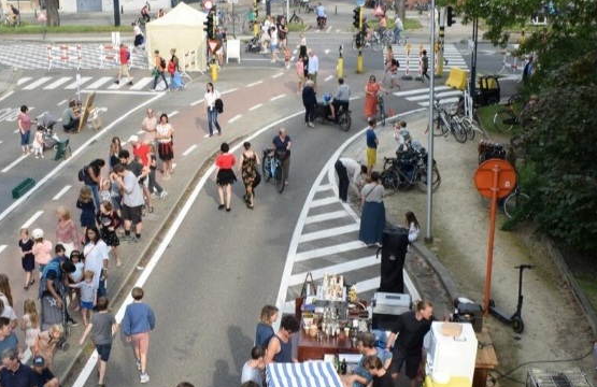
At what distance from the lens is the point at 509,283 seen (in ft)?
62.8

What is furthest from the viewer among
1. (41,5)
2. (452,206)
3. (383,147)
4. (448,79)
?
(41,5)

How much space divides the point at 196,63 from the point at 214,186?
60.4ft

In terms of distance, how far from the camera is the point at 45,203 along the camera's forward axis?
2378 centimetres

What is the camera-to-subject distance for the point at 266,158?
25.3 metres

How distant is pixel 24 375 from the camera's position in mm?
11305

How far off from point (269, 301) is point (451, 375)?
5813 millimetres

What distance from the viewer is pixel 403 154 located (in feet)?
82.9

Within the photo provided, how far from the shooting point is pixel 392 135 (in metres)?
31.0

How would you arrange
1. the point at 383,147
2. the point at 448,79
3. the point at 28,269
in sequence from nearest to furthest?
the point at 28,269 → the point at 383,147 → the point at 448,79

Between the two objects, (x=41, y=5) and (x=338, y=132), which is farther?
(x=41, y=5)

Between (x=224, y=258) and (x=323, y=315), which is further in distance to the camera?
(x=224, y=258)

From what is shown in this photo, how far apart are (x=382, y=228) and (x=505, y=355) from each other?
5839mm

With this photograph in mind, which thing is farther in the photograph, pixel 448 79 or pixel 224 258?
pixel 448 79

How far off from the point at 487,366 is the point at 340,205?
11.2m

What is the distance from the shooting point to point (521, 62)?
4573 centimetres

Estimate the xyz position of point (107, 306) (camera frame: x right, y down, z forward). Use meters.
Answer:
(-2.87, 1.70, 13.51)

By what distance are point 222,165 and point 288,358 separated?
34.0 feet

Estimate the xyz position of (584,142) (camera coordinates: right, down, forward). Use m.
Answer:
(6.01, -1.06, 19.74)

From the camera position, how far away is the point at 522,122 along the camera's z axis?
24475 millimetres

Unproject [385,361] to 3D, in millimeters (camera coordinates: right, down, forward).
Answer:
(1215, 2356, 12769)

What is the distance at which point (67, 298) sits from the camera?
646 inches

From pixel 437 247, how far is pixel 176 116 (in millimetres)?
15428
